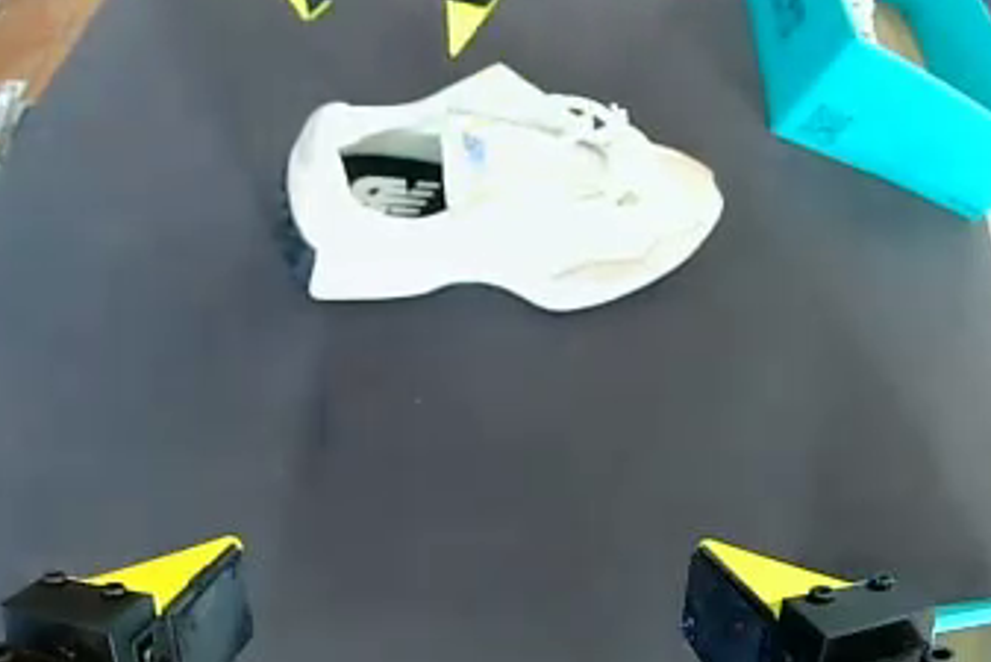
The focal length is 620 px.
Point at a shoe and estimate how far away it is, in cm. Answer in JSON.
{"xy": [504, 207], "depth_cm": 31.7}
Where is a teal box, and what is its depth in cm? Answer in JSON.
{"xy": [886, 16], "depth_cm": 62.0}
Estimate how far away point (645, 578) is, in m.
0.356
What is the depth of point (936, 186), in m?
0.495
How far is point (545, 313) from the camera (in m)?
0.408
